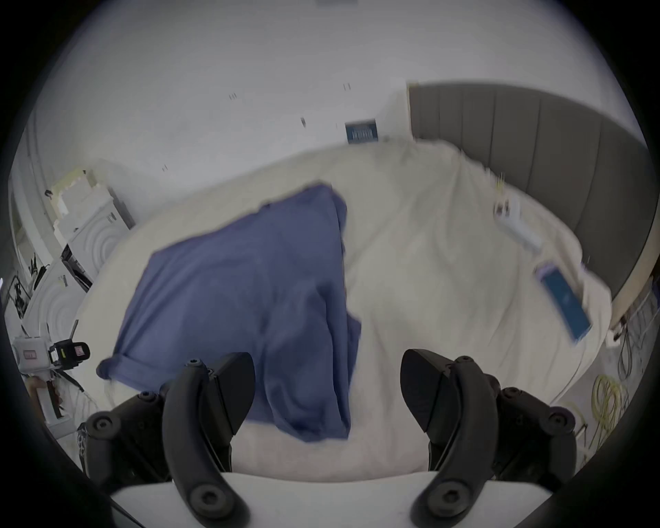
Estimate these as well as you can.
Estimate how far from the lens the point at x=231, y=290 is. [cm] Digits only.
31.7
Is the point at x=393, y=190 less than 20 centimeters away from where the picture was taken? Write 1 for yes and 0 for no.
0
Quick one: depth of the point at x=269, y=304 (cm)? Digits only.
28.5
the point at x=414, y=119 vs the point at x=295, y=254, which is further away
point at x=414, y=119
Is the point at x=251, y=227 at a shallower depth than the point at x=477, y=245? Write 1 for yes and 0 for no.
0
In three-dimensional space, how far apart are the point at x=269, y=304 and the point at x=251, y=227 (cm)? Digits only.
22.3
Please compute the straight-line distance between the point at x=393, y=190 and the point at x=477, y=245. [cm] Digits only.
23.4
